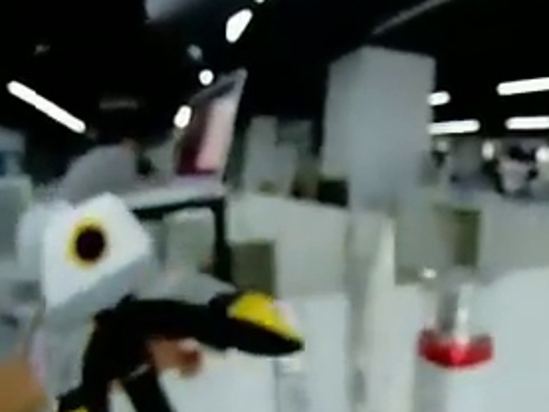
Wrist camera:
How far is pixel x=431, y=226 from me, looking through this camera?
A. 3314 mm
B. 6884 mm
A
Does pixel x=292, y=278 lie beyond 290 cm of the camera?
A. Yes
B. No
B
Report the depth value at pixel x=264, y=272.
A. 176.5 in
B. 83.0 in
B
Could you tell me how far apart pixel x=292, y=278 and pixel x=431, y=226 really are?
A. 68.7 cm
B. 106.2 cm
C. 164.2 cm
C
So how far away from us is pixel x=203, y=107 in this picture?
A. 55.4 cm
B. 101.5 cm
B
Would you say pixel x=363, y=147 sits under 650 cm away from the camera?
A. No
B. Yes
B
